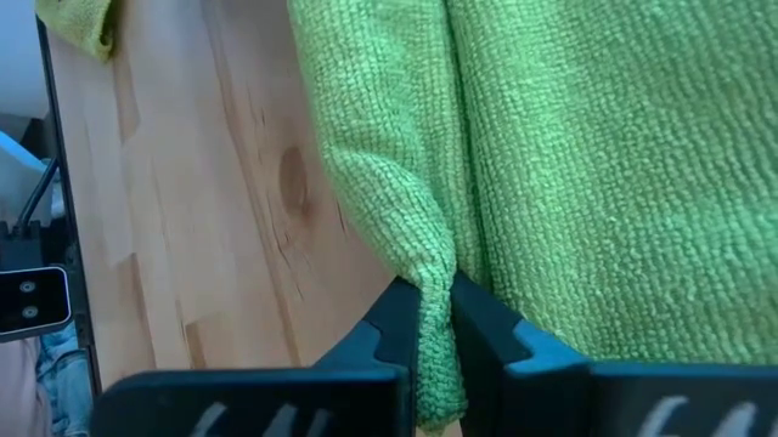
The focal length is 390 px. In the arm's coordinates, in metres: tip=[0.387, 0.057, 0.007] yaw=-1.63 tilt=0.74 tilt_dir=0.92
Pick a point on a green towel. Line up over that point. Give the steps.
Green towel: pixel (547, 129)
Where the gripper would land: (454, 282)
Gap right in the image ≈ 0.028 m
Gap up in the image ≈ 0.043 m
Image right, in the arm's axes = (cos(yaw), sin(yaw)) = (cos(-1.63), sin(-1.63)) = (-0.059, -0.998)
Image up, in the arm's axes = (-sin(yaw), cos(yaw)) = (0.998, -0.059)
Move = gap right × image right + gap up × image up = 0.028 × (-0.059, -0.998) + 0.043 × (0.998, -0.059) = (0.041, -0.030) m
Goal = tip + move = (0.387, 0.057) + (0.041, -0.030) = (0.428, 0.027) m
Distance to move = √(0.041² + (-0.030)²) = 0.051 m
Lined up before the move (within 0.02 m)? 0.051 ≥ 0.02, so no
